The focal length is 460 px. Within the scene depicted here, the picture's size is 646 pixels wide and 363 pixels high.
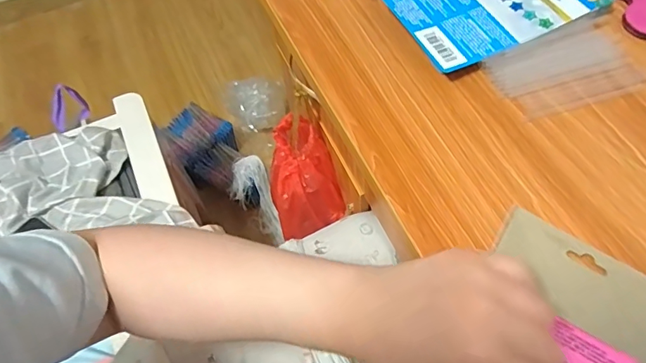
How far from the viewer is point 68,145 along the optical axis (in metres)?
0.82

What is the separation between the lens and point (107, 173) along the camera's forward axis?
78.9 cm

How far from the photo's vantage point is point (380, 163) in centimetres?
37.4

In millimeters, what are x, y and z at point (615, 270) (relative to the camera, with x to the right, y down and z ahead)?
(202, 62, 314)

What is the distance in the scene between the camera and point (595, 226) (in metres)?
0.33

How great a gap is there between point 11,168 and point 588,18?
2.945 ft

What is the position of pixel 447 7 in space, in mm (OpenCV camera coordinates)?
(121, -170, 438)

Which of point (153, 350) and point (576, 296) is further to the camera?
point (153, 350)

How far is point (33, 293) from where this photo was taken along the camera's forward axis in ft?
0.99

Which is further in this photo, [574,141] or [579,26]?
[579,26]

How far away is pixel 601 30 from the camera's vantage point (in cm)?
42.0

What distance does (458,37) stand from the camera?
0.41m

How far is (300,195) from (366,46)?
0.843ft

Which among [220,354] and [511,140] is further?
[220,354]

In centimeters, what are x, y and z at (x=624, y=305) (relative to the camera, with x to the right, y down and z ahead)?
(19.9, 8.2, 30.1)

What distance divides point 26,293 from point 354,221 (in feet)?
1.16

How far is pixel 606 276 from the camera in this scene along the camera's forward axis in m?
0.31

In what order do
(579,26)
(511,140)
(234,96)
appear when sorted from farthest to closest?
(234,96), (579,26), (511,140)

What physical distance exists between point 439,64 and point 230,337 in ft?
0.92

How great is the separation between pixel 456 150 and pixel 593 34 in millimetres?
188

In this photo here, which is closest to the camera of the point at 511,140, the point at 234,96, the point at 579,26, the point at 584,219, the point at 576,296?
the point at 576,296

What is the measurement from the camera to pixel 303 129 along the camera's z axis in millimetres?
632

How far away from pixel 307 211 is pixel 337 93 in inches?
10.29
